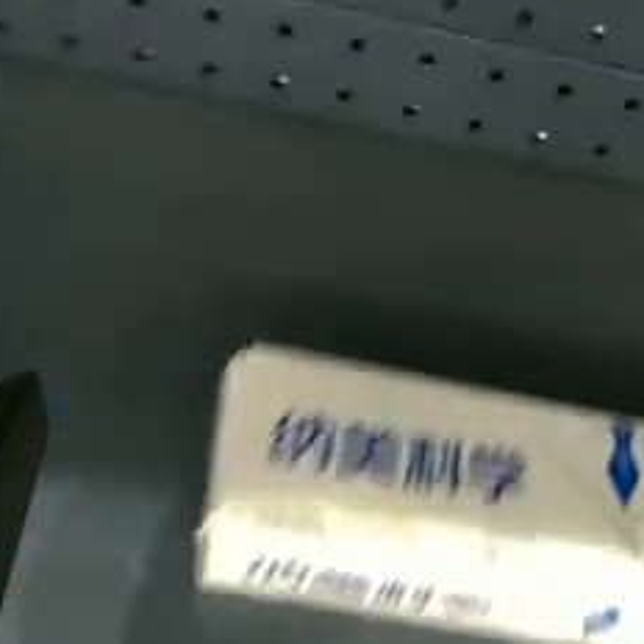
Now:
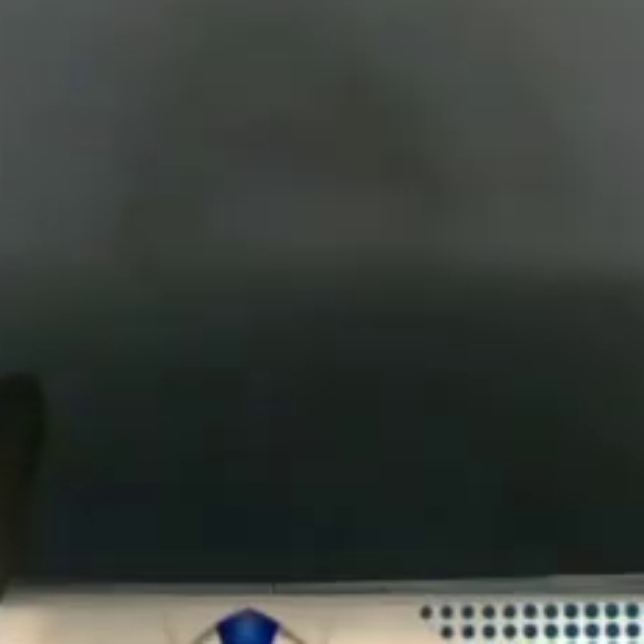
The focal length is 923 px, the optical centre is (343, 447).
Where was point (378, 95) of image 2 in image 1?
[614, 272]
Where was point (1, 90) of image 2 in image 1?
[442, 240]
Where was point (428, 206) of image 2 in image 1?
[639, 322]
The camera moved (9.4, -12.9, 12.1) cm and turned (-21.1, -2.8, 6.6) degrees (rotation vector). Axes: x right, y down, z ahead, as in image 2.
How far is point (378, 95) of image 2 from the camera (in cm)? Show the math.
Same point in image 1: (614, 272)
Lens distortion: small
Corrected for the turn = (614, 272) rotated by (21.1, 2.8, -6.6) degrees = (666, -174)
Parallax in x = 666 - 378 = 288 px
Pixels from centre = 666 - 343 = 323 px
Depth = (focal length * move right - pixels from centre * move ahead) / parallax = (923 * 9.4 - 323 * 12.1) / 288 = (8676.2 - 3908.3) / 288 = 4767.9 / 288 = 16.6 cm
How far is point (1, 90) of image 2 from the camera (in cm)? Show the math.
Same point in image 1: (442, 240)
Lens distortion: small
Corrected for the turn = (442, 240) rotated by (21.1, 2.8, -6.6) degrees = (459, -188)
Parallax in x = 459 - 1 = 458 px
Pixels from centre = 459 - 343 = 116 px
Depth = (focal length * move right - pixels from centre * move ahead) / parallax = (923 * 9.4 - 116 * 12.1) / 458 = (8676.2 - 1403.6) / 458 = 7272.6 / 458 = 15.9 cm
